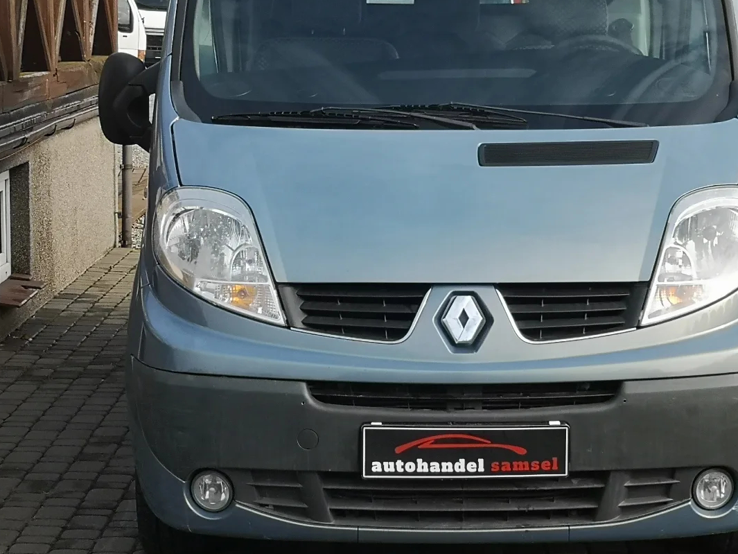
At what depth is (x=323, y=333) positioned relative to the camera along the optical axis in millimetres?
5048

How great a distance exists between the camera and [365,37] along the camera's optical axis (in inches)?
234

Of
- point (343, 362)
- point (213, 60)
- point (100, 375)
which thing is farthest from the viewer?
point (100, 375)

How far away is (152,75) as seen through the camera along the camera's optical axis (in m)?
6.34

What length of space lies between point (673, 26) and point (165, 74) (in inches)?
65.1

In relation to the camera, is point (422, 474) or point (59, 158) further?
point (59, 158)

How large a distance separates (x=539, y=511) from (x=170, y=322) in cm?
116

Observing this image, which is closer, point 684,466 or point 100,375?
point 684,466

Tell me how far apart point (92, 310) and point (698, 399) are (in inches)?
243

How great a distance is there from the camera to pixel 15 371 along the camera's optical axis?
8932 millimetres

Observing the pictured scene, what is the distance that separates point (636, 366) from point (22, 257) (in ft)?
19.7

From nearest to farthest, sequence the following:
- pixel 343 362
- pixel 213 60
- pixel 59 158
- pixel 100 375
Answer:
pixel 343 362 < pixel 213 60 < pixel 100 375 < pixel 59 158

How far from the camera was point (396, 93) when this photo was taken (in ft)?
19.0

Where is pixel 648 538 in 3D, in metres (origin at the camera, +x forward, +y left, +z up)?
(5.22, -0.80, -0.75)

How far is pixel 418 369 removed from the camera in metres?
4.95

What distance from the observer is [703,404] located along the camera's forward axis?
5.04m

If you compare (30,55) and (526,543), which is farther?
(30,55)

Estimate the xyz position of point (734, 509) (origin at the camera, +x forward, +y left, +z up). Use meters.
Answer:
(5.20, -1.04, -0.67)

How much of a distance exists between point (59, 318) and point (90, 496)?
388 cm

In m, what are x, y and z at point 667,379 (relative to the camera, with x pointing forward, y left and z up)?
(5.00, -0.82, -0.28)

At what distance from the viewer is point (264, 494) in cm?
518

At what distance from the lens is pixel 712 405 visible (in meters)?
5.05

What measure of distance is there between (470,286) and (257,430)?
2.31ft
